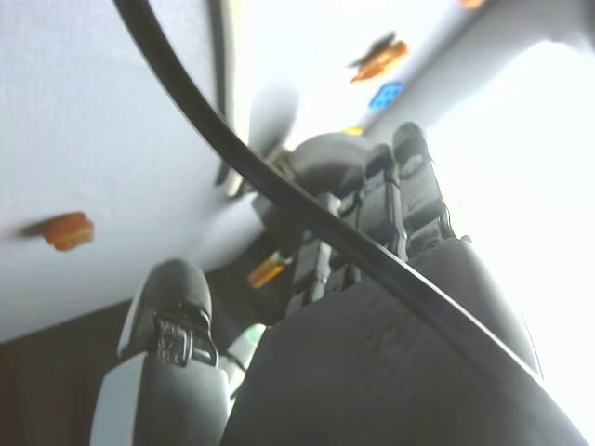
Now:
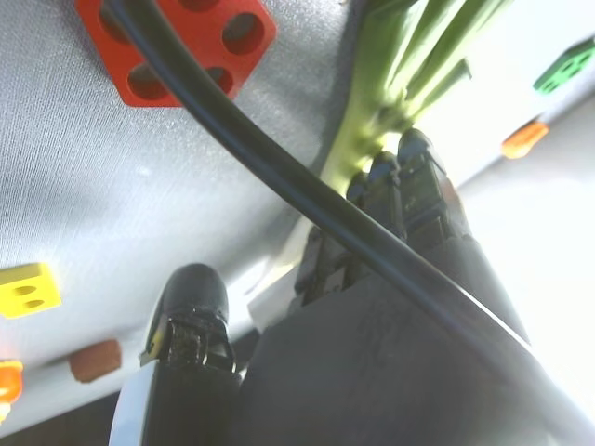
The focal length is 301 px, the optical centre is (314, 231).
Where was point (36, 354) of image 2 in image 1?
[4, 213]
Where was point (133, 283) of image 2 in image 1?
[65, 126]
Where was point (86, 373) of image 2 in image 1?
[59, 239]
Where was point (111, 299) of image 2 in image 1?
[50, 146]
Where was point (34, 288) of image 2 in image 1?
out of view
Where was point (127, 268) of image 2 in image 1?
[48, 99]
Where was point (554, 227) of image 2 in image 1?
[524, 95]
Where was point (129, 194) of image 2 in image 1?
out of view
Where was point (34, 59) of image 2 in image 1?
out of view
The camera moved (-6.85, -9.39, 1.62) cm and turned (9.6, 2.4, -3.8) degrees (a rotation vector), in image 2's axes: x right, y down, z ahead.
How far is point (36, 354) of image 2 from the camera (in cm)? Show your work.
Same point in image 1: (4, 213)
Lens distortion: too large to triangulate
Depth by eye: about 24.5 cm
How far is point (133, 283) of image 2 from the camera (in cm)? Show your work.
Same point in image 1: (65, 126)
Lens distortion: small
Without the rotation = (65, 126) rotated by (-9.6, -2.4, 3.8) degrees = (62, 161)
Parallax in y = 161 - 283 = -122 px
Pixels from centre = 161 - 231 = -70 px
Depth = (focal length * move down - pixels from centre * move ahead) / parallax = (301 * (-9.39) - (-70) * 1.62) / (-122) = (-2826.39 - (-113.4)) / (-122) = -2712.99 / (-122) = 22.2 cm
